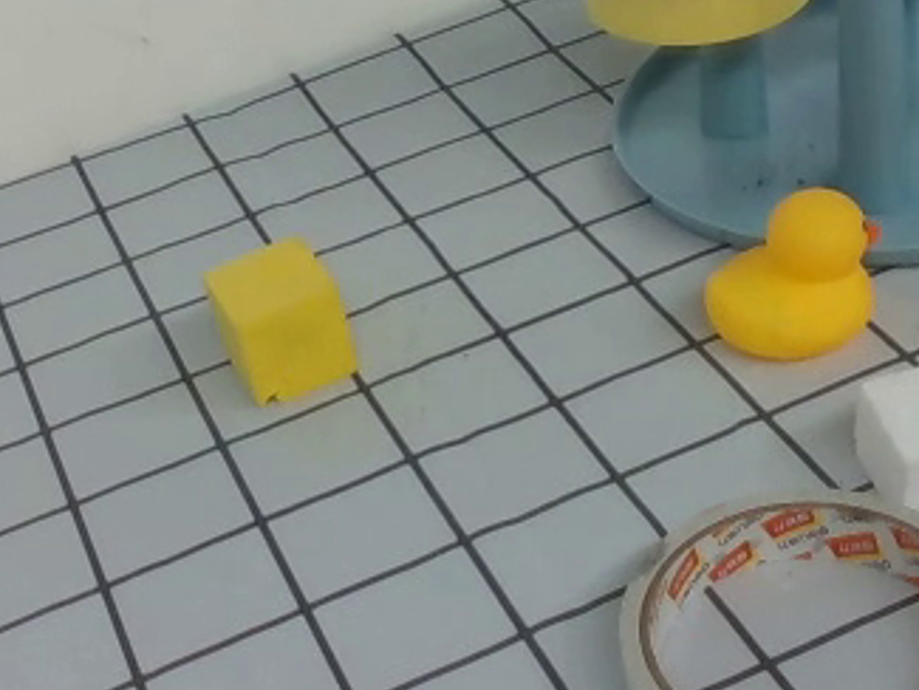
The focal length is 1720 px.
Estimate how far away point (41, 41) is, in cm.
66.4
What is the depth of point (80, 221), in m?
0.651
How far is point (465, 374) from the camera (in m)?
0.540
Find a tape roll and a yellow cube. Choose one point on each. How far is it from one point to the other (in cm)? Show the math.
Tape roll: pixel (815, 533), depth ≈ 44.7 cm
Yellow cube: pixel (275, 295), depth ≈ 52.9 cm
Difference in the image plane ≈ 16.1 cm
Depth difference = 52.9 - 44.7 = 8.2 cm
Distance = √(difference in the image plane² + depth difference²) = √(16.1² + 8.2²) = 18.1 cm
